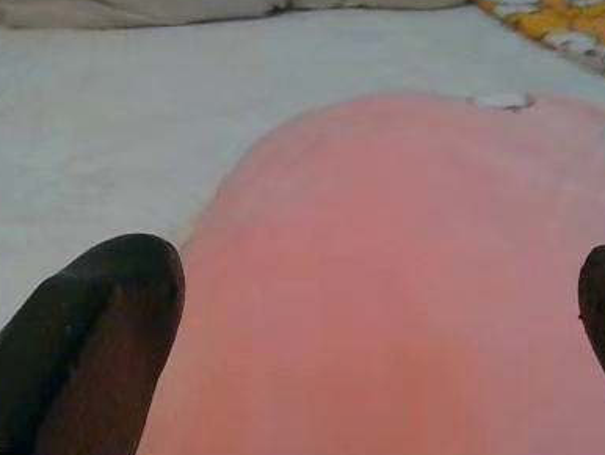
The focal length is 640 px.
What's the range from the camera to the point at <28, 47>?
904 millimeters.

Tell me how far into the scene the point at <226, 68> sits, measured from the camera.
831 millimeters.

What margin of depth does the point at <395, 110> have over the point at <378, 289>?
119 millimeters.

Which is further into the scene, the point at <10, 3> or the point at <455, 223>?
The point at <10, 3>.

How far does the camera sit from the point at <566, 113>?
368 millimeters.

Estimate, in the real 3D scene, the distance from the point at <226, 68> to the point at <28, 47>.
295 millimeters.

